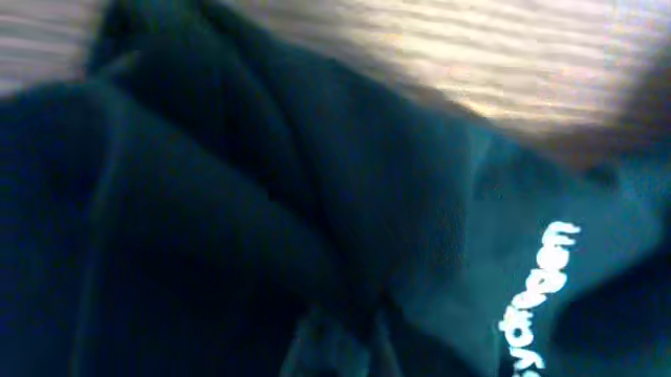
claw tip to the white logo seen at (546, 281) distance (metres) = 0.09
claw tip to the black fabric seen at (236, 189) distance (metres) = 0.04
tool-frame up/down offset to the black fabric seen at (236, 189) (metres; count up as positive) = 0.03
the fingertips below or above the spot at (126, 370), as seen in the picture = above
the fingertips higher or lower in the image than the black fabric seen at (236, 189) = lower
